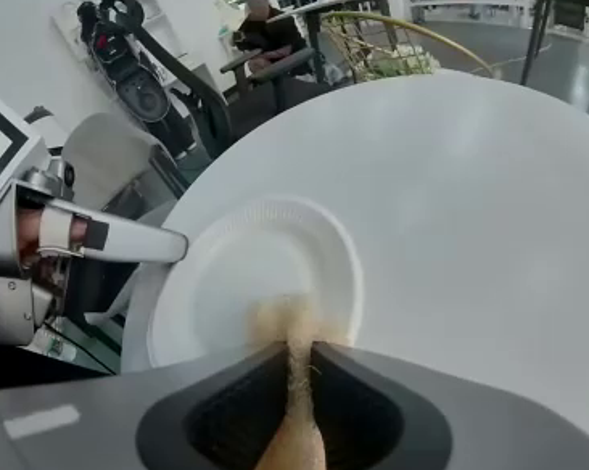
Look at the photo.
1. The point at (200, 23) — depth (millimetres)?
2118 mm
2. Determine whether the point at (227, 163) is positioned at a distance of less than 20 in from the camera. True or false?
True
